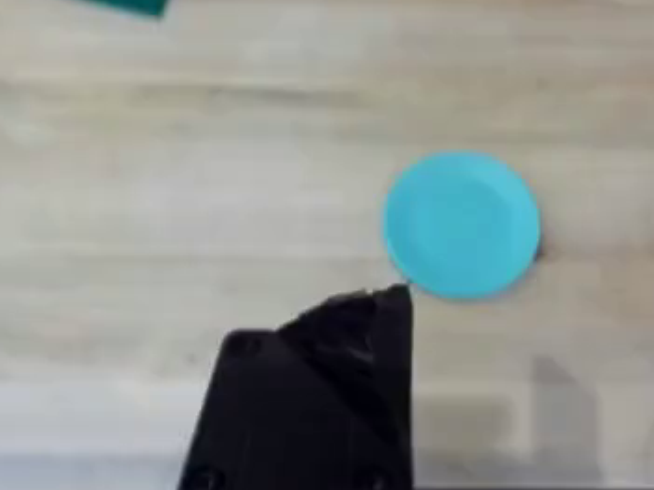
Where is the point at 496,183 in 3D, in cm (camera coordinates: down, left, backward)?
(-4.6, -12.6, -49.4)

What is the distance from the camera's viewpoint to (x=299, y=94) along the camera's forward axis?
0.53 meters

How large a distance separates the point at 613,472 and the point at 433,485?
0.12 m

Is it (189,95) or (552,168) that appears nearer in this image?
(552,168)

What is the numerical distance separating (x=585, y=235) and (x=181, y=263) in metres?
0.29

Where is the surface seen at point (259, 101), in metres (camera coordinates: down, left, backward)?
(-0.110, 0.050, -0.531)

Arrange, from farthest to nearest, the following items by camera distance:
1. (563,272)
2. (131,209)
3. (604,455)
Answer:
(131,209) > (563,272) > (604,455)

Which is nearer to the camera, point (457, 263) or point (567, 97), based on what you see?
point (457, 263)

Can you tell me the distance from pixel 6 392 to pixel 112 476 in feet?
0.30

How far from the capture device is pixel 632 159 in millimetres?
502

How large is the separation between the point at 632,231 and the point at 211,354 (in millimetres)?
318

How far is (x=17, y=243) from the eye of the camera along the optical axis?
50.8cm

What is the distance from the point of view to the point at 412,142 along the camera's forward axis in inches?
20.28

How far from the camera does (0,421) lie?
473mm

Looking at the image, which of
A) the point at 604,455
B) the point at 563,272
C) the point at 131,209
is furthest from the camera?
the point at 131,209

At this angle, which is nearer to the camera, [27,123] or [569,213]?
[569,213]

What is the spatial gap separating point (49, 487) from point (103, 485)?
34 millimetres

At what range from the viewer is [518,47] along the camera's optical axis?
0.54 m

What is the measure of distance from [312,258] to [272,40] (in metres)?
0.18

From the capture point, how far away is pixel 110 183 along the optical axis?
51.7 centimetres

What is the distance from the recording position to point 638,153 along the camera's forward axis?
1.651ft

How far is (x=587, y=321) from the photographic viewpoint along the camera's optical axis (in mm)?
469

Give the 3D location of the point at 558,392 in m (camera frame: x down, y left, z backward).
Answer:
(0.103, -0.161, -0.457)
